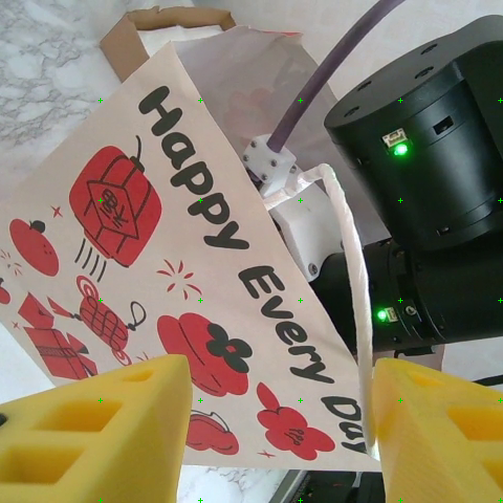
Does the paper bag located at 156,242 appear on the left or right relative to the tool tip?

Left

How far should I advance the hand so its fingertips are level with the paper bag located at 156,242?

8.4 centimetres

